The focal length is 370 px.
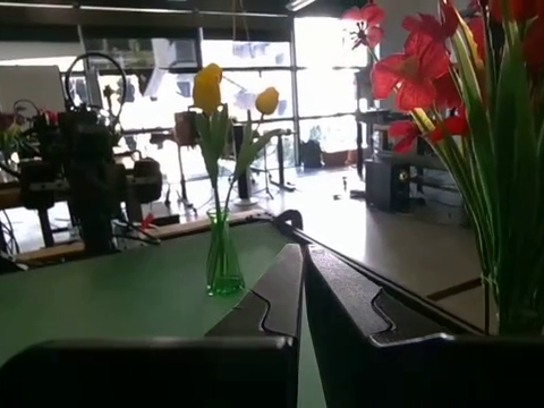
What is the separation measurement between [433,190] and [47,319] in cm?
373.5

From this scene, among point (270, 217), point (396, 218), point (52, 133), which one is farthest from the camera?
point (396, 218)

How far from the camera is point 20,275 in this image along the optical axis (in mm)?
665

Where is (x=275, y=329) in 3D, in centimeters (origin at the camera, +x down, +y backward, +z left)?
(2.0, -6.0, -0.1)

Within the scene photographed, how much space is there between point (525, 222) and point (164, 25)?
483.2 cm

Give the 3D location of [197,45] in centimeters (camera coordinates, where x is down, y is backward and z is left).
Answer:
(-190.4, -441.0, 89.6)

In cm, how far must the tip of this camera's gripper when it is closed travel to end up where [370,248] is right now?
287.7

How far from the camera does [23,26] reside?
3.860 m

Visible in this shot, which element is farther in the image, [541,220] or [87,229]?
[87,229]

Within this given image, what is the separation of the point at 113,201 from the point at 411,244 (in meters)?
2.748

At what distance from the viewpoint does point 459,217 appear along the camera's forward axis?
3.365 metres

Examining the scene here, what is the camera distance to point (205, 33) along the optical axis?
4.417 m

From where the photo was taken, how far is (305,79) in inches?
188.17

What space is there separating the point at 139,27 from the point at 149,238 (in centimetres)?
423.0

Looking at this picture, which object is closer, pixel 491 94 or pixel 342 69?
pixel 491 94

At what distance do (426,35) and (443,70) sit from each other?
1.6 centimetres

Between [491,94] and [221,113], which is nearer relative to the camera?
[491,94]

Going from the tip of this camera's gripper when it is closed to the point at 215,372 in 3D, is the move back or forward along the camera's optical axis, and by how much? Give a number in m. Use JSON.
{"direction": "back", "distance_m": 0.075}

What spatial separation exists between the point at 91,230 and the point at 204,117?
1.286 ft

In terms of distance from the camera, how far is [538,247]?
5.59 inches

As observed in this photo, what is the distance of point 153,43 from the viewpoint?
4.282 meters

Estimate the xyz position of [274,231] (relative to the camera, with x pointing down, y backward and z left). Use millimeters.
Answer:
(61, -815, -6)

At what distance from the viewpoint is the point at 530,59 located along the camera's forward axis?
118 mm

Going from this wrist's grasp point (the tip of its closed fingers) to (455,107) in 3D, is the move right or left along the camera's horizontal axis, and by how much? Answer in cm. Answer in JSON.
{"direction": "right", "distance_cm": 6.4}

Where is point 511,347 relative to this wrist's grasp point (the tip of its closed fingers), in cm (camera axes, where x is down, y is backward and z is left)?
(-0.4, 7.4, -1.2)

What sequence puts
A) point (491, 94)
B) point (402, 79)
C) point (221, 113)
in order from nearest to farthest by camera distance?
1. point (491, 94)
2. point (402, 79)
3. point (221, 113)

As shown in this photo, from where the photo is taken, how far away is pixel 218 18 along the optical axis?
4415 mm
